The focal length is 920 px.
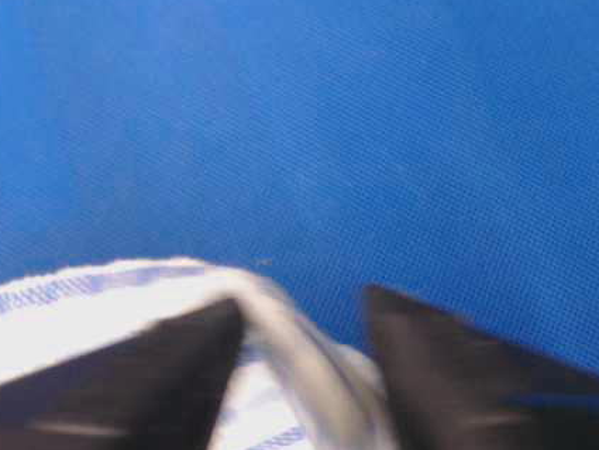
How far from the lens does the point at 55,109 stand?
9.84 inches

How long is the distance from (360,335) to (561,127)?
7.9 cm

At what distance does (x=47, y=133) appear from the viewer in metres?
0.25

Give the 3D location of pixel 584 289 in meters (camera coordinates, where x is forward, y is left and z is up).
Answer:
(0.232, -0.073, -0.017)

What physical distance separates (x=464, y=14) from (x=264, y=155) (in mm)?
69

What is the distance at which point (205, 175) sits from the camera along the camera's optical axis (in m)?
0.24

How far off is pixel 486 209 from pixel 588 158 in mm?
31

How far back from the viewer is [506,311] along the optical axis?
231mm

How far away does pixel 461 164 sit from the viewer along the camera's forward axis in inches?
9.59

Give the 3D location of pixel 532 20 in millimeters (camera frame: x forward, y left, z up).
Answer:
(256, -64, 57)

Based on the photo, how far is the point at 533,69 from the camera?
0.25 metres

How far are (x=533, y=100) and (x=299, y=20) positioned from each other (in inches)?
2.68

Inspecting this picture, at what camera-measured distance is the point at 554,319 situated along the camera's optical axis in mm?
230

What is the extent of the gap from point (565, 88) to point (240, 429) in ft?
0.41

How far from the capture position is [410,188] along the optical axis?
0.794ft

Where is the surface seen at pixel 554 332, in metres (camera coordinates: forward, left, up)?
(0.229, -0.064, -0.027)

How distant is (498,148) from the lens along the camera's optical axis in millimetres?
245

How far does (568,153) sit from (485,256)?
0.04m
